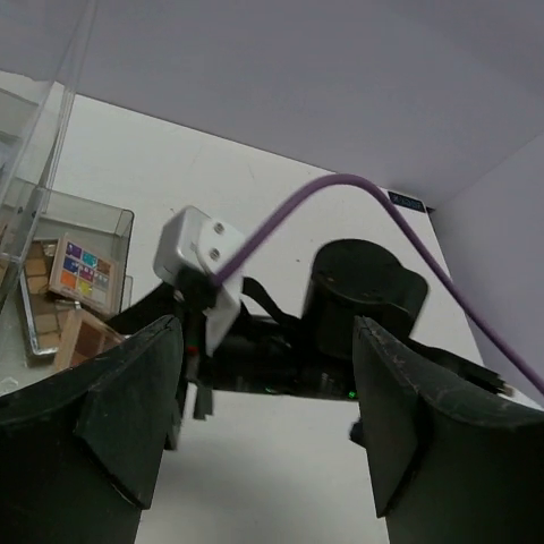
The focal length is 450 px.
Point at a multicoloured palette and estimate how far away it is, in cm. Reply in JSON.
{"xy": [82, 274], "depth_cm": 46.7}
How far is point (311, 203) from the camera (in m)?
0.79
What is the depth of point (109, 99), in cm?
64.2
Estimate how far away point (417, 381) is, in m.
0.09
